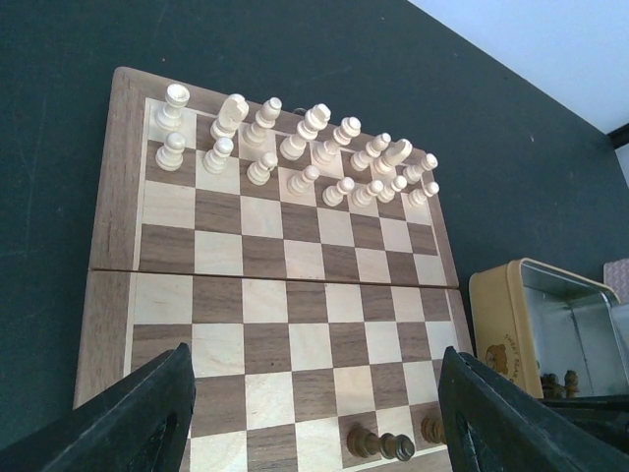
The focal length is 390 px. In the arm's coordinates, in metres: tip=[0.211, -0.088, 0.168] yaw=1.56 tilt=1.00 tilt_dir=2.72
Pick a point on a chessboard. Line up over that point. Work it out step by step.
Chessboard: pixel (317, 314)
Going straight down, the gripper lands at: (172, 396)
Offset right in the picture ≈ 0.083 m
Offset up in the picture ≈ 0.054 m
Picture right, in the arm's axes = (cos(yaw), sin(yaw)) = (cos(1.56), sin(1.56)) = (0.011, 1.000)
Picture up, in the arm's axes = (-sin(yaw), cos(yaw)) = (-1.000, 0.011)
Move = offset right × picture right + offset up × picture up = 0.083 × (0.011, 1.000) + 0.054 × (-1.000, 0.011) = (-0.053, 0.084) m
Target = tip + move = (0.211, -0.088) + (-0.053, 0.084) = (0.158, -0.004) m
Distance to move = √((-0.053)² + 0.084²) = 0.099 m
Lined up before moving (within 0.02 m)? 0.099 ≥ 0.02, so no
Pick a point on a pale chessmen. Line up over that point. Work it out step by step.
Pale chessmen: pixel (254, 135)
Going straight down, the gripper lands at: (172, 396)
Offset right in the picture ≈ 0.023 m
Offset up in the picture ≈ 0.175 m
Picture right, in the arm's axes = (cos(yaw), sin(yaw)) = (cos(1.56), sin(1.56)) = (0.011, 1.000)
Picture up, in the arm's axes = (-sin(yaw), cos(yaw)) = (-1.000, 0.011)
Move = offset right × picture right + offset up × picture up = 0.023 × (0.011, 1.000) + 0.175 × (-1.000, 0.011) = (-0.175, 0.025) m
Target = tip + move = (0.211, -0.088) + (-0.175, 0.025) = (0.036, -0.063) m
Distance to move = √((-0.175)² + 0.025²) = 0.177 m
Lined up before moving (within 0.02 m)? 0.177 ≥ 0.02, so no
